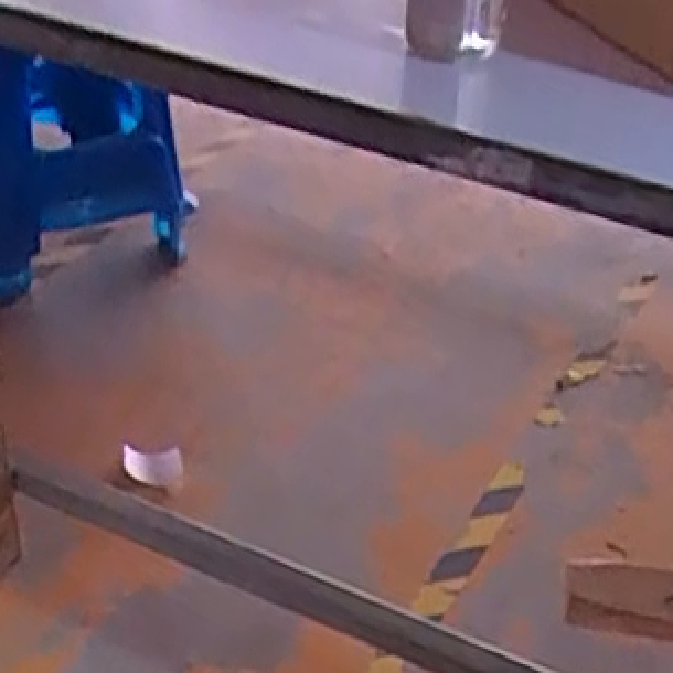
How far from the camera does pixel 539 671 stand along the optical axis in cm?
133.3

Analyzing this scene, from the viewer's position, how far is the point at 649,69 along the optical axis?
43.04 inches

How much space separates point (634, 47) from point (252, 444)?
1032mm

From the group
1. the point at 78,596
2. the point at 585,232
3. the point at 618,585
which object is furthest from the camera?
the point at 585,232

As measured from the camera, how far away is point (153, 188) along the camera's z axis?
213.5 cm

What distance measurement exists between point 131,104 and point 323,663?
1085 millimetres

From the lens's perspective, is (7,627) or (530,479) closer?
(7,627)

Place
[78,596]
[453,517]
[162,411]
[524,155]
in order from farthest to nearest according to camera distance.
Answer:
1. [162,411]
2. [453,517]
3. [78,596]
4. [524,155]

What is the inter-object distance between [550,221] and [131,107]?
0.781 metres

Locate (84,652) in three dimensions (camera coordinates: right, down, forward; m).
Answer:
(-0.305, 0.385, 1.525)

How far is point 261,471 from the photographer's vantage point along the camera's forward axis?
1927 millimetres

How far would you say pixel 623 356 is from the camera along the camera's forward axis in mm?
2017

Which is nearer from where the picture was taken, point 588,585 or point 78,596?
point 588,585

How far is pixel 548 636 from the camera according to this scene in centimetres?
155.8

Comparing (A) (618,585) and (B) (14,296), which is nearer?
(A) (618,585)

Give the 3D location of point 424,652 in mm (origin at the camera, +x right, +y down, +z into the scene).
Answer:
(99, 357, 1384)

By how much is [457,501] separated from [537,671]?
0.448 meters

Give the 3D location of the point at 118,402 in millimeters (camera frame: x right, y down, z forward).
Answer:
(-359, 111, 2085)

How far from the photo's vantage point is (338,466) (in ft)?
6.268

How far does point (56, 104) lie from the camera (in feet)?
7.435

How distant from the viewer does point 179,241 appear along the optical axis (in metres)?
2.249

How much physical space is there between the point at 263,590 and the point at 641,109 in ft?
2.398

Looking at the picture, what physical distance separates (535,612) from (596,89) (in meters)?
0.802
